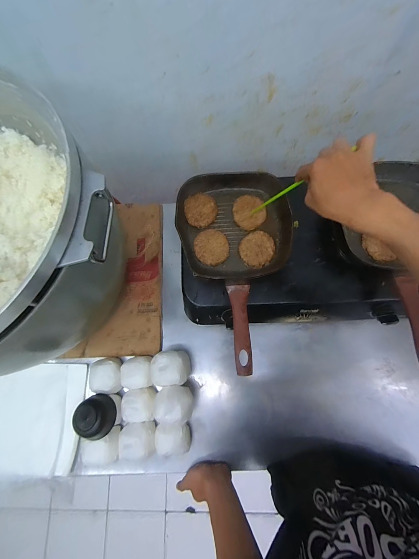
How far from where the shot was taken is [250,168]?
0.900 meters

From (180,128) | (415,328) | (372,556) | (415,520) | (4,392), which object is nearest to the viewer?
(372,556)

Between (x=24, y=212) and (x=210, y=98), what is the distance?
1.739ft

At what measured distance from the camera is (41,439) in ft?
2.018

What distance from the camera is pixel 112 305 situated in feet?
1.811

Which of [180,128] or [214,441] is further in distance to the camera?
[180,128]

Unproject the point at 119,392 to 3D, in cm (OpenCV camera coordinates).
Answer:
(-22.4, 28.2, 62.9)

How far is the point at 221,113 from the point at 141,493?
5.593 feet

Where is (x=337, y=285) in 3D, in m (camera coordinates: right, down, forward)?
(0.290, 0.014, 0.575)

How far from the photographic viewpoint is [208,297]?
578 mm

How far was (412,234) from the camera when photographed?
0.980 feet

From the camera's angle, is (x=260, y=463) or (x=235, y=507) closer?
(x=235, y=507)

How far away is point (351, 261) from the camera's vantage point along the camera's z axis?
1.865 ft

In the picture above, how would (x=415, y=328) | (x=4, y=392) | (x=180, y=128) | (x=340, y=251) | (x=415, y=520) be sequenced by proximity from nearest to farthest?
1. (x=415, y=520)
2. (x=415, y=328)
3. (x=340, y=251)
4. (x=4, y=392)
5. (x=180, y=128)

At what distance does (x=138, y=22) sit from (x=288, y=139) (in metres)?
0.489

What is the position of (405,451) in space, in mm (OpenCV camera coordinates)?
(442, 388, 570)

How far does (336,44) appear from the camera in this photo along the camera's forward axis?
0.552 m

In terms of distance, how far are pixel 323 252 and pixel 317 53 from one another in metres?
0.445

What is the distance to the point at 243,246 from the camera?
0.552 meters

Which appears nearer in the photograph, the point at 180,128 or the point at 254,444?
the point at 254,444

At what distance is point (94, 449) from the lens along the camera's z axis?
1.889ft

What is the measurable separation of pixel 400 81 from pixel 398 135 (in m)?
0.130

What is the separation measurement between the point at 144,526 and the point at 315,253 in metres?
1.580
